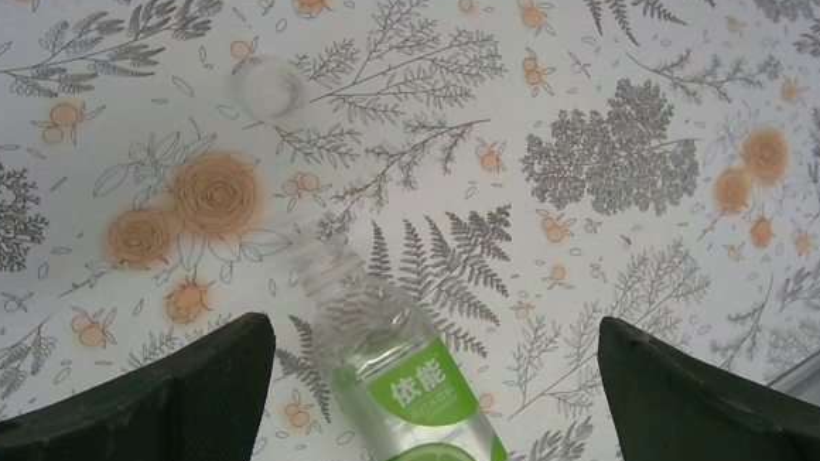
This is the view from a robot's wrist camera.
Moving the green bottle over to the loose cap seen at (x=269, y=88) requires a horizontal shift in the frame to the left.
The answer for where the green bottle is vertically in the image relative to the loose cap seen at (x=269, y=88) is down.
